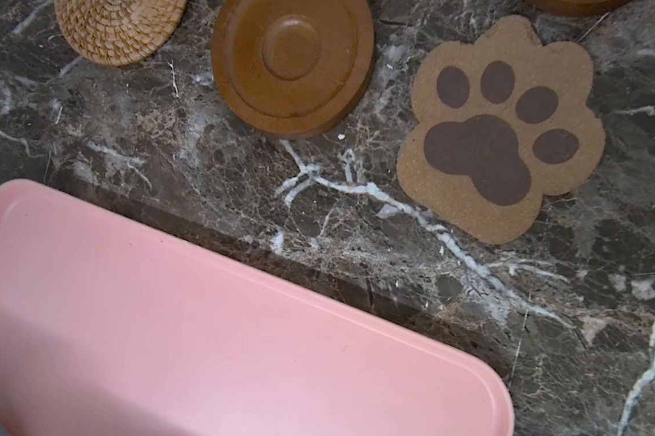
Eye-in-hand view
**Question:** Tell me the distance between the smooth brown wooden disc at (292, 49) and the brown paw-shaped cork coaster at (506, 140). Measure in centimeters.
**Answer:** 14.8 cm

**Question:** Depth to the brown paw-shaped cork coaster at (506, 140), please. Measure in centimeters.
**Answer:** Approximately 23.0 cm.

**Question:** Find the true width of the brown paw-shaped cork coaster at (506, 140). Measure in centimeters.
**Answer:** I'd say 11.7 cm.

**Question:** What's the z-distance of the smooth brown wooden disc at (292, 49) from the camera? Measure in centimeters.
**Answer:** Close to 25.2 cm.

